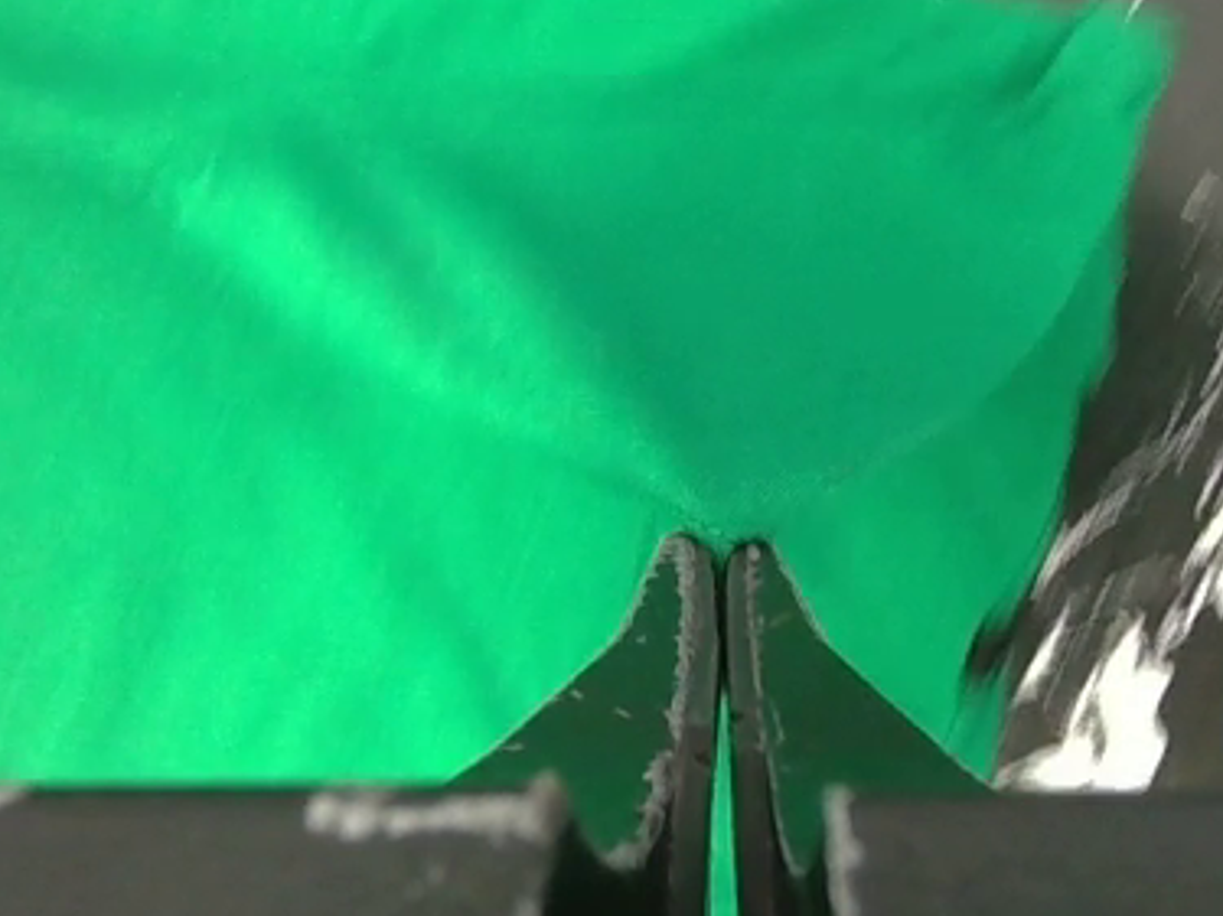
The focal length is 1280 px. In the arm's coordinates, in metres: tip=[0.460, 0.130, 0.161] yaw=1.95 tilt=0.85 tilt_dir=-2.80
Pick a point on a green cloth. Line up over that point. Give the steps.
Green cloth: at (249, 265)
Where the gripper would land: (701, 480)
Offset right in the image ≈ -0.101 m
Offset up in the image ≈ 0.048 m
Image right, in the arm's axes = (cos(yaw), sin(yaw)) = (cos(1.95), sin(1.95)) = (-0.370, 0.929)
Image up, in the arm's axes = (-sin(yaw), cos(yaw)) = (-0.929, -0.370)
Move = offset right × image right + offset up × image up = -0.101 × (-0.370, 0.929) + 0.048 × (-0.929, -0.370) = (-0.007, -0.112) m
Goal = tip + move = (0.460, 0.130) + (-0.007, -0.112) = (0.453, 0.018) m
Length of the move = √((-0.007)² + (-0.112)²) = 0.112 m
Lined up already (within 0.02 m)? 0.112 ≥ 0.02, so no
